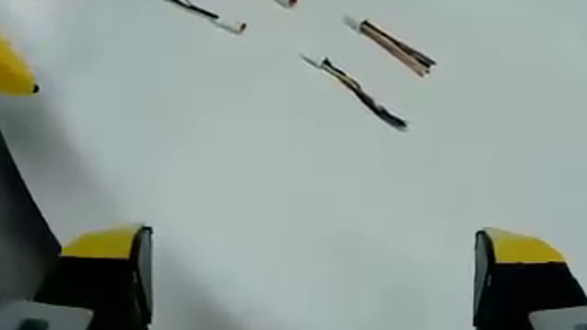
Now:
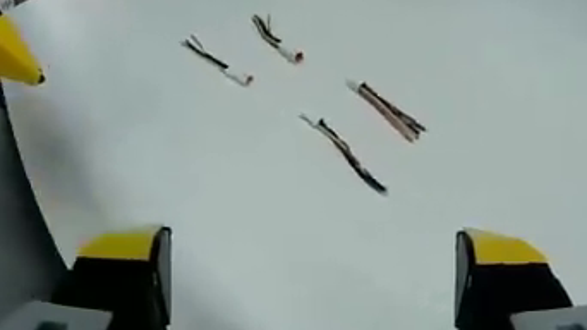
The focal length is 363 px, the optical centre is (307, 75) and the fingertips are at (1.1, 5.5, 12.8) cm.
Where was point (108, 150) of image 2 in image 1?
[95, 117]
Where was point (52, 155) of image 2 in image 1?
[36, 132]
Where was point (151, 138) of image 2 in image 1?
[141, 97]
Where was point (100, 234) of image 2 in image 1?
[83, 229]
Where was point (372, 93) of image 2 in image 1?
[376, 30]
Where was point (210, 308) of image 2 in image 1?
[205, 290]
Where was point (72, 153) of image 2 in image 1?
[57, 126]
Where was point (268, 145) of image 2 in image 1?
[271, 89]
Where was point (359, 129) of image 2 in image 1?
[367, 67]
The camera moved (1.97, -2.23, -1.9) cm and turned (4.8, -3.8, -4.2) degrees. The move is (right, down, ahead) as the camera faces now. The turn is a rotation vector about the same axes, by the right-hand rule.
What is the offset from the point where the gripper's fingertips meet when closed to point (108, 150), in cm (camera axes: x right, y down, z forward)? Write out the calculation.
Same point in image 1: (95, 117)
Lens distortion: too large to triangulate
Estimated depth ≈ 25.7 cm
Right of the camera ≈ -16.1 cm
Down from the camera ≈ 6.1 cm
From the fingertips = (right, down, depth) - fingertips = (-16.1, 6.1, 25.7) - (1.1, 5.5, 12.8) = (-17.2, 0.6, 12.9) cm
Would closing now pinch that exact spot? no
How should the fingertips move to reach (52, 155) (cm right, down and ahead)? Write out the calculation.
Same point in image 1: (36, 132)
Lens distortion: too large to triangulate
Estimated depth ≈ 24.8 cm
Right of the camera ≈ -21.8 cm
Down from the camera ≈ 6.9 cm
From the fingertips = (right, down, depth) - fingertips = (-21.8, 6.9, 24.8) - (1.1, 5.5, 12.8) = (-22.9, 1.4, 12.0) cm
Would closing now pinch that exact spot? no
